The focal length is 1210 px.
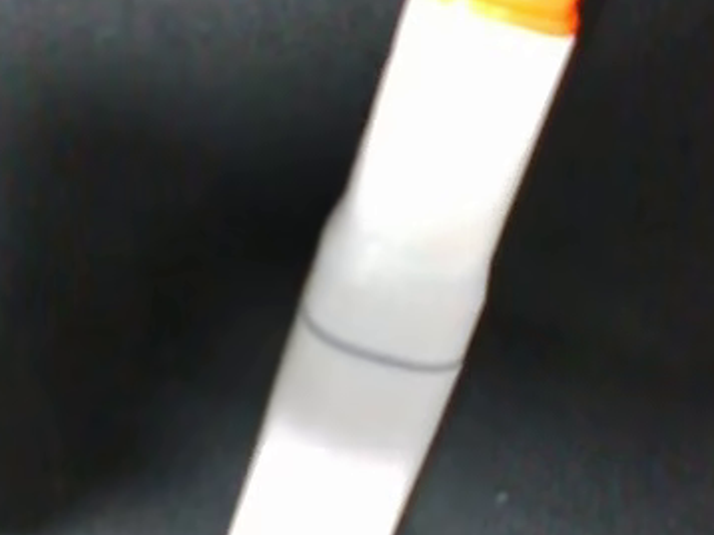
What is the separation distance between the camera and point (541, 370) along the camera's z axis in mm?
121

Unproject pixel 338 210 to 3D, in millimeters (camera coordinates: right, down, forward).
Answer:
(-2, -5, 105)

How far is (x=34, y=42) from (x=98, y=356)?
3.2 cm

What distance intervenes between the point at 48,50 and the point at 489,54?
42mm

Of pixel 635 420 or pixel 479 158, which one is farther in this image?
pixel 635 420

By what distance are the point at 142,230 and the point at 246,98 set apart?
0.056ft

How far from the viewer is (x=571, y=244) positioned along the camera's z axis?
0.377 feet

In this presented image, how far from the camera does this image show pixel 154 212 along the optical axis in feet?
0.378

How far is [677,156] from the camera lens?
110 mm

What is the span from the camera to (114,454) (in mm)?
128

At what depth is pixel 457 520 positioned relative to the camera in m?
0.130

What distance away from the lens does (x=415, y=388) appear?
10.4cm

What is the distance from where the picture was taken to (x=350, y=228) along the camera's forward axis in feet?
0.332

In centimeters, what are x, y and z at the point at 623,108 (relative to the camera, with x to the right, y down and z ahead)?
(2.4, -1.4, 10.9)

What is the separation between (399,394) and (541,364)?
22 mm

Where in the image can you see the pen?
(381, 364)

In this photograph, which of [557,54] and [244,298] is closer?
[557,54]
